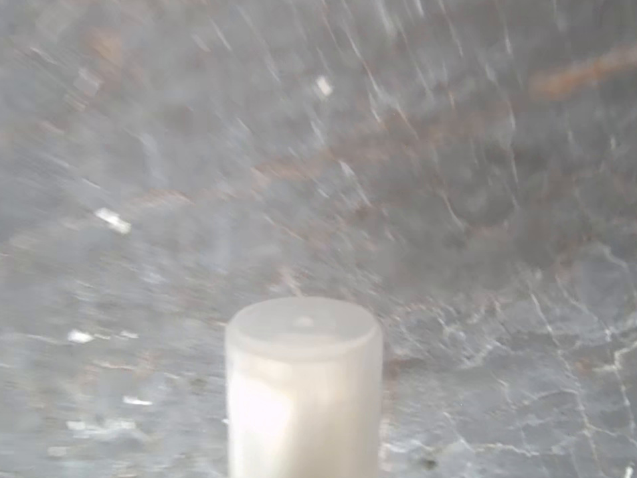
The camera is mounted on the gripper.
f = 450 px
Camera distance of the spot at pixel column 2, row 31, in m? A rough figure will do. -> It's 0.22 m away.
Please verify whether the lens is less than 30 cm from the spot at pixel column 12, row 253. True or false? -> true
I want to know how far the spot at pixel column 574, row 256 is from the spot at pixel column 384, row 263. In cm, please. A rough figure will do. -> Around 7 cm.
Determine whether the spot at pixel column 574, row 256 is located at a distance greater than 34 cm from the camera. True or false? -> false
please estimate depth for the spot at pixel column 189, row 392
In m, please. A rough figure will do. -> Looks like 0.19 m.
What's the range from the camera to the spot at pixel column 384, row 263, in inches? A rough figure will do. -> Its depth is about 7 in.
